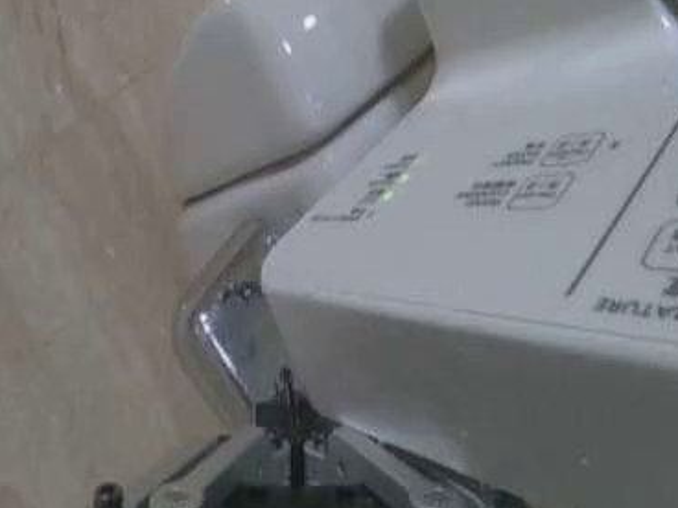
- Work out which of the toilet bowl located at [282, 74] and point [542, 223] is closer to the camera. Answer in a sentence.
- Of the toilet bowl located at [282, 74] and point [542, 223], nearest the camera position is point [542, 223].
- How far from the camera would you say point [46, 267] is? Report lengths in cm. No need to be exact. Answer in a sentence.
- The estimated depth of point [46, 267] from the camera is 30 centimeters.
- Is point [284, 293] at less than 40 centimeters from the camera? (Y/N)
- Y
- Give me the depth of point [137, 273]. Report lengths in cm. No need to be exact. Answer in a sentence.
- Judging by eye, point [137, 273] is 33 centimeters from the camera.
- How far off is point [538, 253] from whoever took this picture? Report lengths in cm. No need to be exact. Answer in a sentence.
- The estimated depth of point [538, 253] from the camera is 13 centimeters.
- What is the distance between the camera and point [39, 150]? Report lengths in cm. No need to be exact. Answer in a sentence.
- The camera's distance to point [39, 150] comes out to 31 centimeters.
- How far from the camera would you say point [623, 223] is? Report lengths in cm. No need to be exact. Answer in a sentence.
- The camera sees point [623, 223] at a depth of 12 centimeters.
